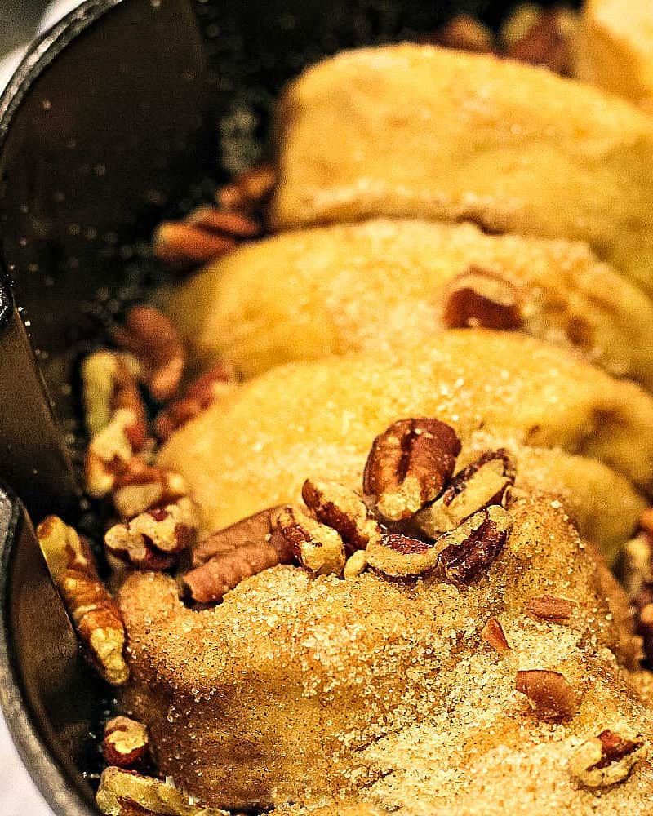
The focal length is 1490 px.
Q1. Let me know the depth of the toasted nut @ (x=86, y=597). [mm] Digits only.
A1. 238

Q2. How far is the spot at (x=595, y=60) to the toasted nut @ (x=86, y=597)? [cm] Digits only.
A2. 15.5

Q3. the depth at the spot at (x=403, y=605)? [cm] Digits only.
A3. 22.2

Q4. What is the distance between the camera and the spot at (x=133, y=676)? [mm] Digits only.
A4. 234

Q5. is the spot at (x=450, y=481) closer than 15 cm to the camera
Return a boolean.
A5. False

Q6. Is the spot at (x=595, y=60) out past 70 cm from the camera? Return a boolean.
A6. False

